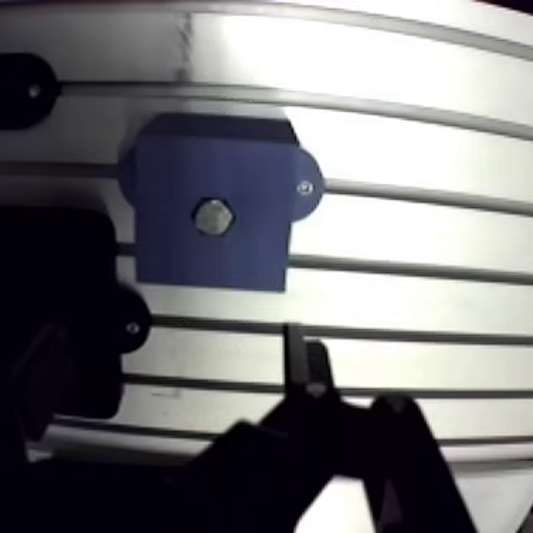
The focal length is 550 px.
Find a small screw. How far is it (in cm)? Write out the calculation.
Location: (211, 213)
Endpoints: (199, 204), (226, 231)
Span in pixels = sqrt((226 - 199)^2 + (231 - 204)^2) = 38 px
True span ≈ 1.8 cm
Depth = focal length * true span / span in pixels = 550 * 1.8 / 38 = 26.1 cm
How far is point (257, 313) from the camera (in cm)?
35.7
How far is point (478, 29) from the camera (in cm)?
27.5
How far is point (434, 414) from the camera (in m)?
0.400
